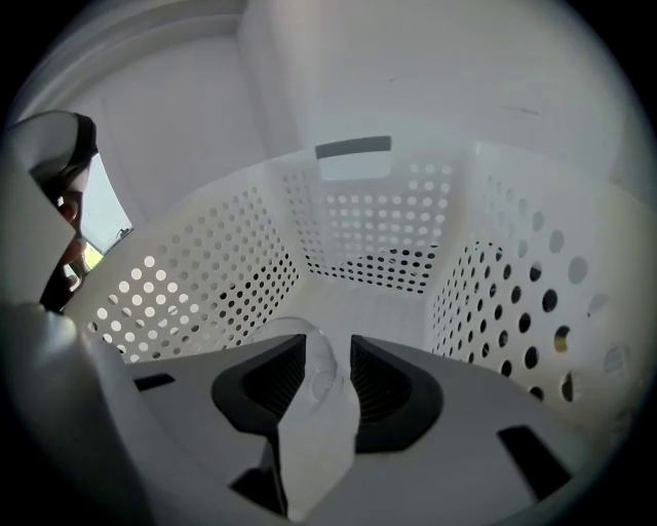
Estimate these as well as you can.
> How far off is the spot at (240, 135) from whoever took this picture (m)? Use a full sentence.
From where the picture was taken, the spot at (240, 135) is about 0.785 metres away.
> How far is the spot at (351, 182) from the spot at (368, 195) (m)? Use a full sentence.
The distance separating the spot at (351, 182) and the spot at (368, 195) is roughly 0.023 metres.
> Depth estimate for the spot at (351, 182), please. Answer in m. Use a full sentence.
The camera sees the spot at (351, 182) at a depth of 0.159 metres.
> Depth estimate for the spot at (281, 125), please. Answer in m. Use a full sentence.
The spot at (281, 125) is at a depth of 0.623 metres.
> What depth would a depth sensor at the camera report for the spot at (324, 119) (m)? Use a full sentence.
Looking through the camera, the spot at (324, 119) is about 0.432 metres away.
> Order the spot at (219, 155) and the spot at (430, 177) by distance to the camera: which is closest? Use a full sentence.
Of the spot at (219, 155) and the spot at (430, 177), nearest the camera position is the spot at (430, 177).
> The spot at (368, 195) — depth (m)? Use a full sentence.
From the lens, the spot at (368, 195) is about 0.162 metres away.
